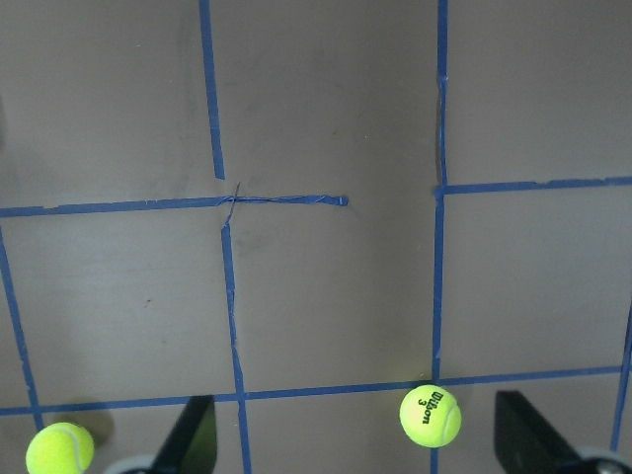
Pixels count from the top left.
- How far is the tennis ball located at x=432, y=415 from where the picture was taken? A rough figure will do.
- ~20 in
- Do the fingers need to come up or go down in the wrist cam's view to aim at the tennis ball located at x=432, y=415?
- Down
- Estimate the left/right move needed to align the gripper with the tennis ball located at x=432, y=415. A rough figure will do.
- Right 4 in
